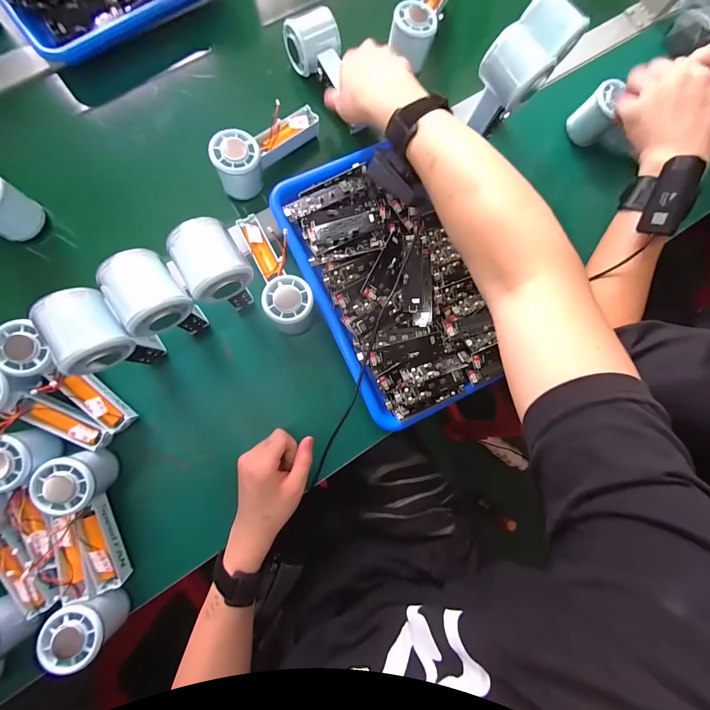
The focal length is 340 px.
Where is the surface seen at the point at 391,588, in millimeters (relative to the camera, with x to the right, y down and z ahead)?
(45, 286, 418)

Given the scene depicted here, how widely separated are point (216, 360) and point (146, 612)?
1.727ft

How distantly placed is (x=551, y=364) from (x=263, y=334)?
0.328 m

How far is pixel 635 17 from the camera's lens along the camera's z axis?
553 millimetres

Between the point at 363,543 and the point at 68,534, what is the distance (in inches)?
13.15

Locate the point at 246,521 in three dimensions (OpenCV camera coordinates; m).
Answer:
(-0.119, 0.183, 0.373)

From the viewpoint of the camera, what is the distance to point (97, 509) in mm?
370

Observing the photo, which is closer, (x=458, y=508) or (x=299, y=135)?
(x=299, y=135)

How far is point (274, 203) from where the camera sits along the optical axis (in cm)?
41.6

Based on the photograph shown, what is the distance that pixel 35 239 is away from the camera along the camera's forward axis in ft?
1.462

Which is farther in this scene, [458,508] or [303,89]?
[458,508]

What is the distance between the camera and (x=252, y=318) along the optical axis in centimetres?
44.3

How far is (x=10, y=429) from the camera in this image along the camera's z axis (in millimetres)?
356

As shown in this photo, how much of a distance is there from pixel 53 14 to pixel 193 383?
0.497 m

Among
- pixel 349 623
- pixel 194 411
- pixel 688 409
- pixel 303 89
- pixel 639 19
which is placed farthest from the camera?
pixel 639 19

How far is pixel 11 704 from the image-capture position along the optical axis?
0.478 meters

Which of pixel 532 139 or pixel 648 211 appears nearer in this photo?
pixel 648 211

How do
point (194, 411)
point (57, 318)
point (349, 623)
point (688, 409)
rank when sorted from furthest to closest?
point (194, 411)
point (349, 623)
point (688, 409)
point (57, 318)

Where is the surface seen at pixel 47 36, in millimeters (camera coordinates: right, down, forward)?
(-403, -417, 445)

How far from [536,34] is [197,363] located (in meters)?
0.529

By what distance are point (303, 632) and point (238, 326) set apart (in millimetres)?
379

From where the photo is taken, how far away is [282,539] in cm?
41.4

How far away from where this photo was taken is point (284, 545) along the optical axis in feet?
1.348
